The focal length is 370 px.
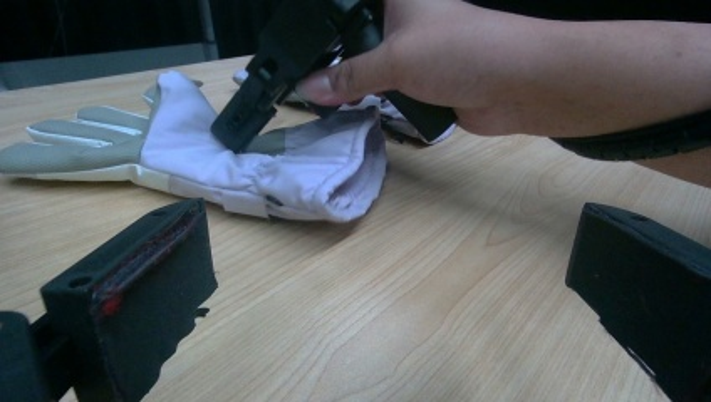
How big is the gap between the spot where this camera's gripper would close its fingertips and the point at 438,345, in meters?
0.073

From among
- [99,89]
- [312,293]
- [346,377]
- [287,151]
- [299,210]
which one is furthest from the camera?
[99,89]

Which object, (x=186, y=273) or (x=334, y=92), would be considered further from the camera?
(x=334, y=92)

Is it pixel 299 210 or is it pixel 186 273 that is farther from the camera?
pixel 299 210

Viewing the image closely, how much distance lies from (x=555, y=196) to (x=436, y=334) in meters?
0.152

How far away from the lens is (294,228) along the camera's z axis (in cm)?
20.9

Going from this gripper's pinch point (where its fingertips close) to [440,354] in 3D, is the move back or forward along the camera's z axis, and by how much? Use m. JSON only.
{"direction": "forward", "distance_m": 0.034}

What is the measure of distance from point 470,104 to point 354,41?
0.070m

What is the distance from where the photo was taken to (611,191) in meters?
0.256

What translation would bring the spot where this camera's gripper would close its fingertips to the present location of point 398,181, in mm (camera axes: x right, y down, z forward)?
(20, -16, 146)

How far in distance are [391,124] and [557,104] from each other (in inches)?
6.59

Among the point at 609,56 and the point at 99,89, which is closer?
the point at 609,56

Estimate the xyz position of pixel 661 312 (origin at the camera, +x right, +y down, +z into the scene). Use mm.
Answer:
(56, 20, 66)

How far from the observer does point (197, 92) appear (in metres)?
0.248

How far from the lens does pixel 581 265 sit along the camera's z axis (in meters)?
0.086

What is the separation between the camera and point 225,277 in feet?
0.575

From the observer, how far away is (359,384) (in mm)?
133

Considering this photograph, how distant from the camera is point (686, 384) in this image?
0.063m

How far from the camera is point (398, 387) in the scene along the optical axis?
0.133 m

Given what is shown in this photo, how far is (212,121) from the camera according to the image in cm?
24.5

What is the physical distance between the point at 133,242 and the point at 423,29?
158mm

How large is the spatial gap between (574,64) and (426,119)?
3.08 inches

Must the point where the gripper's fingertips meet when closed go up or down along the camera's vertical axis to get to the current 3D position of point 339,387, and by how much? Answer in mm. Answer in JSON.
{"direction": "down", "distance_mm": 66}

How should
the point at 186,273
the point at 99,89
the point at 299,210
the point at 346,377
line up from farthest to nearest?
the point at 99,89 → the point at 299,210 → the point at 346,377 → the point at 186,273

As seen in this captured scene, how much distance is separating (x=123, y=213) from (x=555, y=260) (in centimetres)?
24.7

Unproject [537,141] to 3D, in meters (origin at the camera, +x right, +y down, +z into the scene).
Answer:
(0.163, -0.054, 0.326)

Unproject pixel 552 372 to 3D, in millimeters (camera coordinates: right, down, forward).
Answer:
(77, 67, 141)
